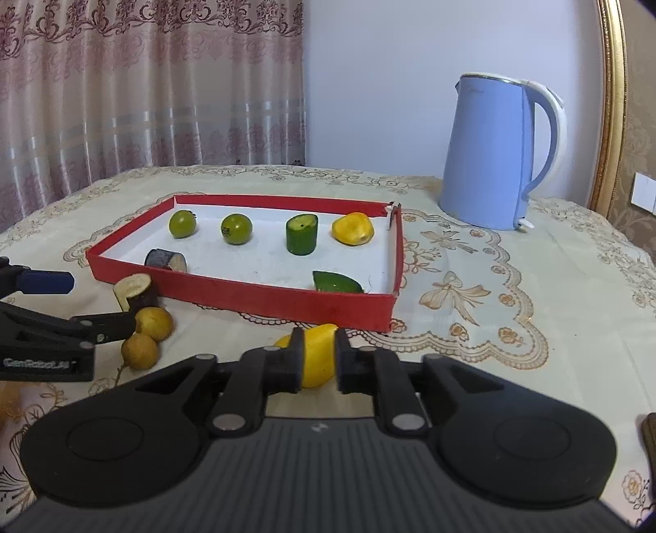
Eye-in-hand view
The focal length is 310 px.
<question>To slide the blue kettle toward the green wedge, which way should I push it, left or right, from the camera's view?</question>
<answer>left</answer>
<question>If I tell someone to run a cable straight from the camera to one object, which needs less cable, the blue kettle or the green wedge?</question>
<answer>the green wedge</answer>
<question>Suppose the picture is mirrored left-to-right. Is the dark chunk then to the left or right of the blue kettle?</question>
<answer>right</answer>
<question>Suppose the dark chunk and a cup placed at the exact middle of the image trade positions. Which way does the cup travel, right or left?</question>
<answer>left</answer>
